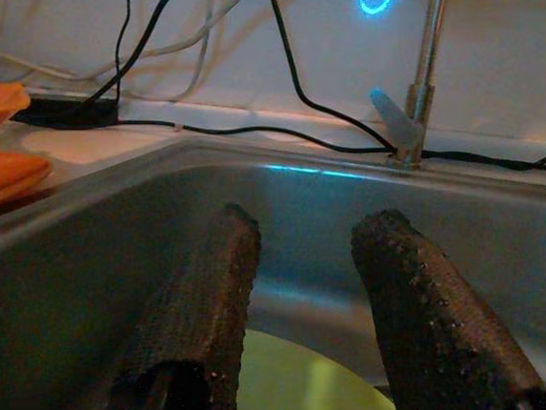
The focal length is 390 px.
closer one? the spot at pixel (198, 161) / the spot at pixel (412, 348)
The spot at pixel (412, 348)

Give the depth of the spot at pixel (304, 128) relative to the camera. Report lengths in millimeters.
485 mm

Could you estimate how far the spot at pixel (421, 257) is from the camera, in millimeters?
73 mm

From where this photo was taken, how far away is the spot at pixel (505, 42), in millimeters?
401 mm

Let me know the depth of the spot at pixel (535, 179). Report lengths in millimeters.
408 mm

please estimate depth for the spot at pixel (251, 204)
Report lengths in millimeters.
426 mm

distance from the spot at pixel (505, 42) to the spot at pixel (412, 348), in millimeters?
452 mm

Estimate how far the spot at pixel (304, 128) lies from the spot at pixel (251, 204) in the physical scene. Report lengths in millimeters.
132 mm

